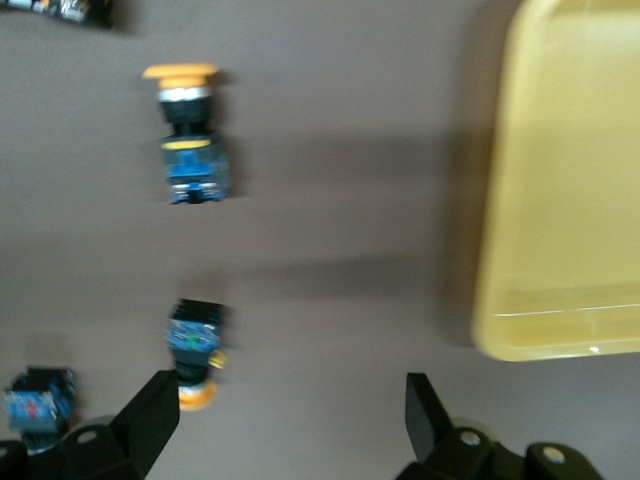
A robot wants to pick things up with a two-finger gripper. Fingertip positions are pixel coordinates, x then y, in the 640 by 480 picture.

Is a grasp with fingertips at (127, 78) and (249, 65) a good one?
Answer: Yes

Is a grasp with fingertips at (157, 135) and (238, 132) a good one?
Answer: Yes

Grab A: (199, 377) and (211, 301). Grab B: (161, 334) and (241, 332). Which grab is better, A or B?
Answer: B

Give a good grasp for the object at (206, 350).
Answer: [[166, 347], [240, 345]]

